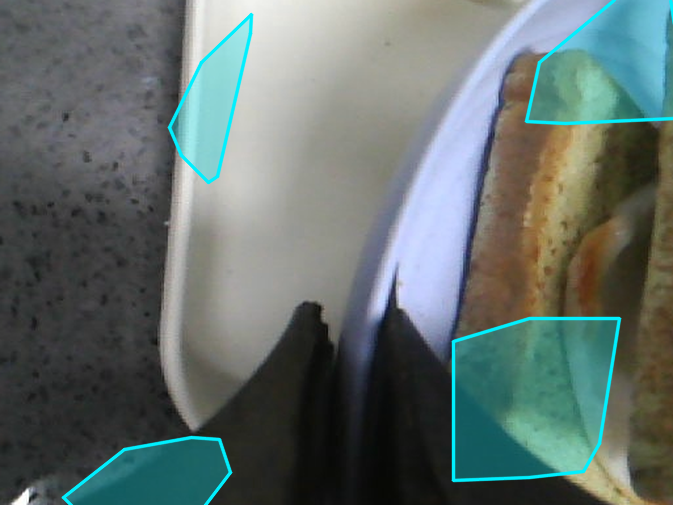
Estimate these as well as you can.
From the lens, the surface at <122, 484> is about 2.5 inches away.
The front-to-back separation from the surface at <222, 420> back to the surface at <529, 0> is 2.0 inches.
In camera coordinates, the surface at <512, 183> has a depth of 5.9 inches.
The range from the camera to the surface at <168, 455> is 2.8 inches.
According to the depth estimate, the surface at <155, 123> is 6.9 inches from the camera.
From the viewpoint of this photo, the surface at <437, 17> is 9.5 inches away.
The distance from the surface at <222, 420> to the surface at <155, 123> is 4.5 inches.
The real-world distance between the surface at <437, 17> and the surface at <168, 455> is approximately 8.3 inches.
